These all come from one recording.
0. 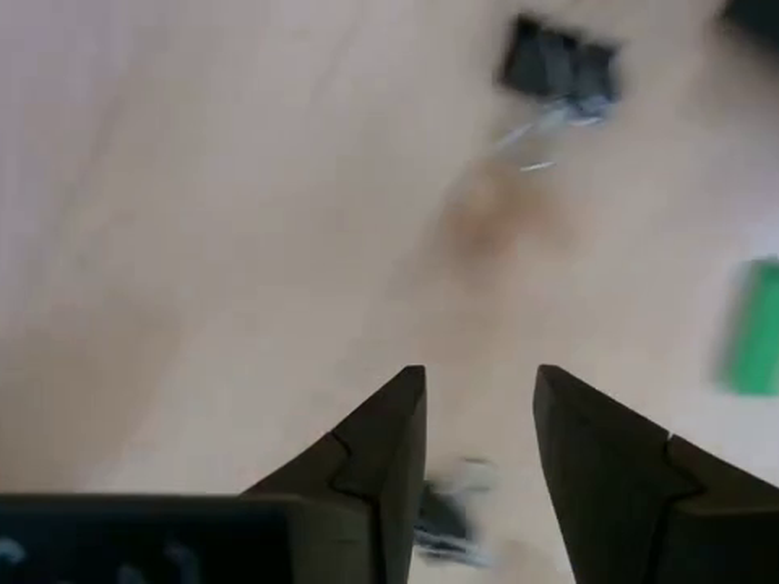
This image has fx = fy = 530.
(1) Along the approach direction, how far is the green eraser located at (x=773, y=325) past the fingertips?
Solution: about 3.2 inches
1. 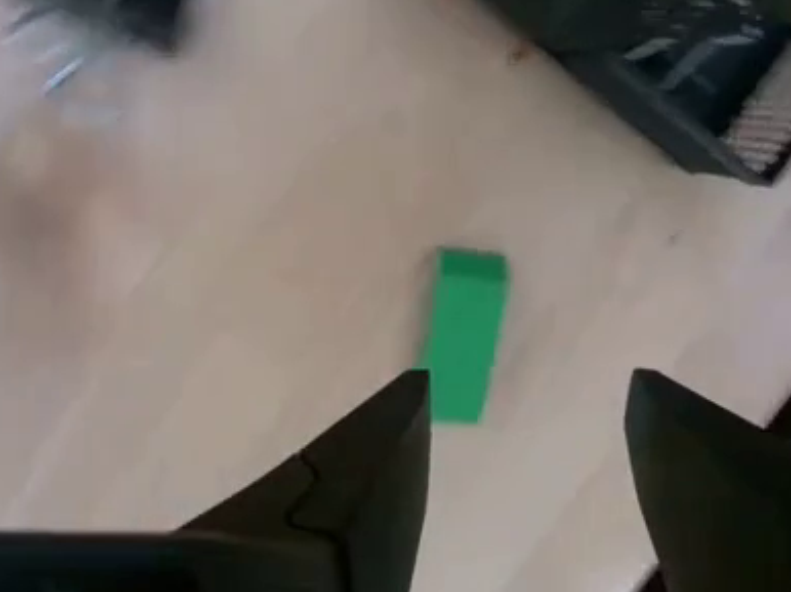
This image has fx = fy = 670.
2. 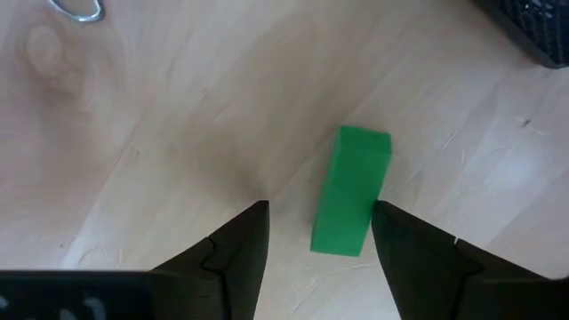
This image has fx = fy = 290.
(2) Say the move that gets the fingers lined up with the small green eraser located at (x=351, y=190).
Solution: right: 0.5 inches, up: 0.4 inches
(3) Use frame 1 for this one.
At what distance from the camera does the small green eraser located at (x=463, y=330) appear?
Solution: about 7.2 inches
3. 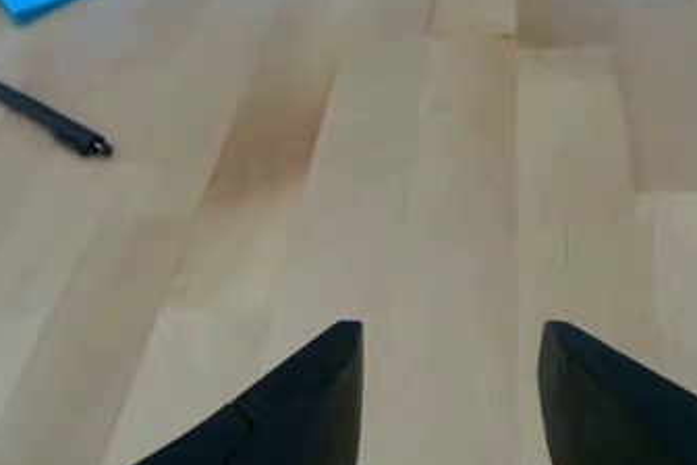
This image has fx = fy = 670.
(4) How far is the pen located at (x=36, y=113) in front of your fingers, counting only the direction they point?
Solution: about 10.2 inches
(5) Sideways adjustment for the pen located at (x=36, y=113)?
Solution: left: 7.9 inches
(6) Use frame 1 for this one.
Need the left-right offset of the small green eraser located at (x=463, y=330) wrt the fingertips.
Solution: left: 0.3 inches
